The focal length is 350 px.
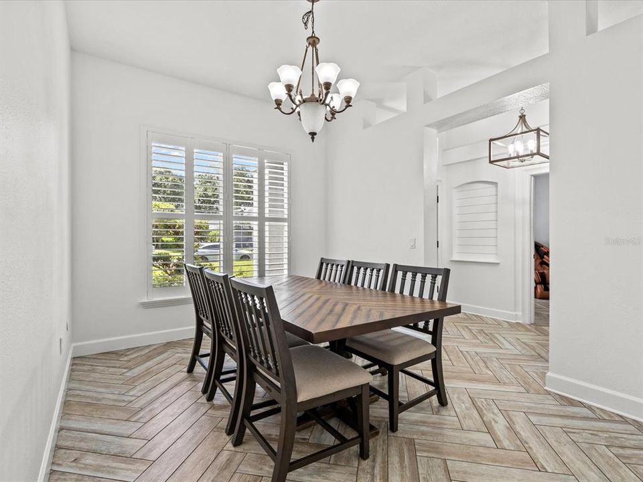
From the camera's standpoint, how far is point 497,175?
4824mm

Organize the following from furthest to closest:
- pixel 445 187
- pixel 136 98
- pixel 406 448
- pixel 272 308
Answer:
pixel 445 187 > pixel 136 98 > pixel 406 448 > pixel 272 308

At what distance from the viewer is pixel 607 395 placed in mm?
2320

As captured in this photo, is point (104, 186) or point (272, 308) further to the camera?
point (104, 186)

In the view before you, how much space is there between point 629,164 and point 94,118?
444cm

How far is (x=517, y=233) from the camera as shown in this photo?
15.2 ft

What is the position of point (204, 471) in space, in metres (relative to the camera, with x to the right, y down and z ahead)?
(-0.58, 1.14, 1.73)

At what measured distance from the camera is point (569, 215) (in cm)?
252

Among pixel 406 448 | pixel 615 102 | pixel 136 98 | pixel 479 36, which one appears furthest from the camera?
pixel 136 98

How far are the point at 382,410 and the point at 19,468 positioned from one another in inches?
73.2

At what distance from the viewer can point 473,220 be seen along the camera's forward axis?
5.16 m

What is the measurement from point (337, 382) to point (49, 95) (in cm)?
223

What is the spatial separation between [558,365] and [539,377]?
34 centimetres

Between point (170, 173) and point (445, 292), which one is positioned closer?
point (445, 292)

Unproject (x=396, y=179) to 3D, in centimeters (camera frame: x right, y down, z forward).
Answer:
(88, -73, 412)

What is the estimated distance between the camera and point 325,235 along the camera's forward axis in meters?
5.18

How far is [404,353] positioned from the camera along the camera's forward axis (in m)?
2.10

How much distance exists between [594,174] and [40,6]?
3.34 metres

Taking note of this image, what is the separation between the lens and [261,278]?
11.3ft

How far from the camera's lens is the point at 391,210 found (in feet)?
13.8

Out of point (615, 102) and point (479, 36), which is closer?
point (615, 102)

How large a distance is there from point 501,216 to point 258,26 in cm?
381

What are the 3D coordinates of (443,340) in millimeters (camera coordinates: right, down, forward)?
(1340, 1091, 3857)
